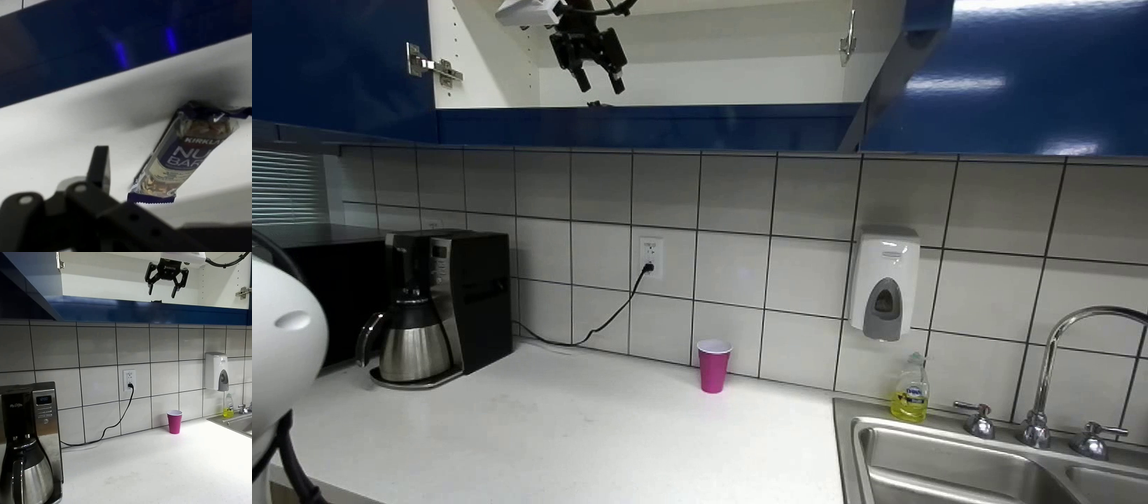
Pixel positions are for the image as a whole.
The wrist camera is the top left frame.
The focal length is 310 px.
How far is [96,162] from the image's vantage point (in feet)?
0.45

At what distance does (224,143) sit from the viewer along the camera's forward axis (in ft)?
0.76

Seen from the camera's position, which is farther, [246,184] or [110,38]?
[246,184]

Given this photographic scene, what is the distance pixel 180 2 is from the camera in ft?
0.52

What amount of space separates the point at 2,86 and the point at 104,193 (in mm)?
93

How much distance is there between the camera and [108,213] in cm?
9.3

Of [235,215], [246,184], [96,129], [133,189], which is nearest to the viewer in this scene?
[96,129]

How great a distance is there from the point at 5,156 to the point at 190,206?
24.9cm

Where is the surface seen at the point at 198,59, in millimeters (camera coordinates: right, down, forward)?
(35, -32, 146)

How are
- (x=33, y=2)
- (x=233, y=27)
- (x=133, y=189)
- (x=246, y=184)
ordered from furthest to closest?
(x=33, y=2)
(x=246, y=184)
(x=133, y=189)
(x=233, y=27)

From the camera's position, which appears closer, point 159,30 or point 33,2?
point 159,30

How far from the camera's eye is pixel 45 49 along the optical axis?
0.17 m

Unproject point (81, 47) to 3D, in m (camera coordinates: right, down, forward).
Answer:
(-0.023, -0.041, 0.163)

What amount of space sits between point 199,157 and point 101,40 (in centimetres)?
9.9

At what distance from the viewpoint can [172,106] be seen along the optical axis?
0.18 m

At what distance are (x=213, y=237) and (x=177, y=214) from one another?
12.71 inches

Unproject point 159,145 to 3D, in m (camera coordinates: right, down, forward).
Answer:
(0.024, 0.014, 0.213)

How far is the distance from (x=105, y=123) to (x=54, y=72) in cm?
4.3

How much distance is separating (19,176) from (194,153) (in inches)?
5.11

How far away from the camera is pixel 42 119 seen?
0.17m

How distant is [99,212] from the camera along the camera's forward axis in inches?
3.86

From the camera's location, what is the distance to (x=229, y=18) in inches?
5.66

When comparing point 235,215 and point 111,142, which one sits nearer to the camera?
point 111,142
